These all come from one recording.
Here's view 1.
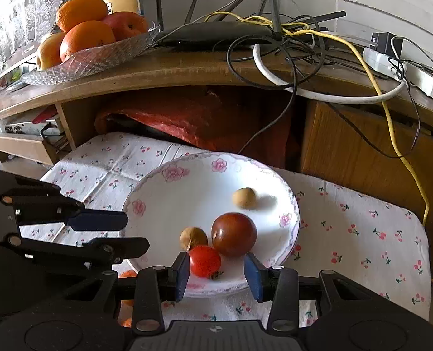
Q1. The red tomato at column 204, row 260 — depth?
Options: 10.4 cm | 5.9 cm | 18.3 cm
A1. 18.3 cm

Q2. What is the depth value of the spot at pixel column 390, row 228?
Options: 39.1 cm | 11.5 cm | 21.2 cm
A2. 21.2 cm

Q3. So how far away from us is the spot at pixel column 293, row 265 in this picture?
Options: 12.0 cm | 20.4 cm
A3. 20.4 cm

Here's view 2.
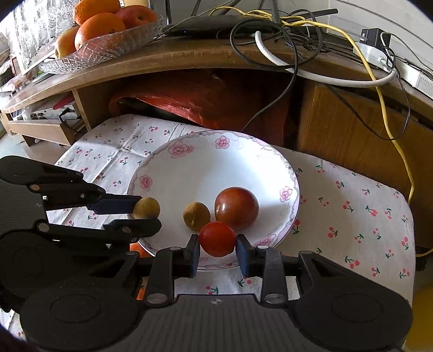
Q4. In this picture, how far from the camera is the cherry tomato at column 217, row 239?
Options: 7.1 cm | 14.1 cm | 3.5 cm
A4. 14.1 cm

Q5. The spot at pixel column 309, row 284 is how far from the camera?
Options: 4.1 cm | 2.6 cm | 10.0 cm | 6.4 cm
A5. 6.4 cm

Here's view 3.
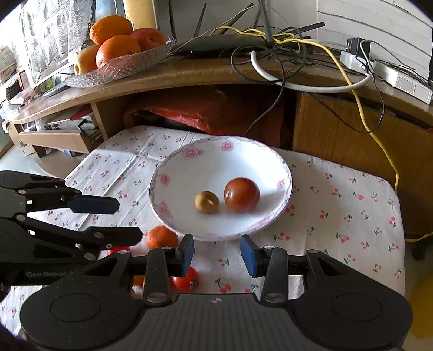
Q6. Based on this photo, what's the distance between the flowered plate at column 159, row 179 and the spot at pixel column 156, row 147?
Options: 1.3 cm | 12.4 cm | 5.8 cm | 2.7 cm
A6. 12.4 cm

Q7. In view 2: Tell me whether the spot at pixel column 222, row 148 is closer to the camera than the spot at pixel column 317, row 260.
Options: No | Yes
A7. No

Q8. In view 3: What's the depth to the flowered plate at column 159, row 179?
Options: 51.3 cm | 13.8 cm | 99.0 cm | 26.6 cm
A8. 26.6 cm

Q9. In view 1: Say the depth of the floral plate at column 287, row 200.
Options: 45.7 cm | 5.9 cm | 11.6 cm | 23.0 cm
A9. 23.0 cm

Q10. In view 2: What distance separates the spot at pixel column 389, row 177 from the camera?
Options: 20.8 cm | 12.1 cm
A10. 20.8 cm

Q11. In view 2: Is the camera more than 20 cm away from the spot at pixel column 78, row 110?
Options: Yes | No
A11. Yes

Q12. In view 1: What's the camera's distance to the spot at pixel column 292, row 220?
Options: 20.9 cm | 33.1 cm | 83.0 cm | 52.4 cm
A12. 20.9 cm

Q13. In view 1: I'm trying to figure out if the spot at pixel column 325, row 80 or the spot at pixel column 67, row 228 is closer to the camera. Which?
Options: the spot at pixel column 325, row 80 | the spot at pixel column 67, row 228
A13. the spot at pixel column 325, row 80

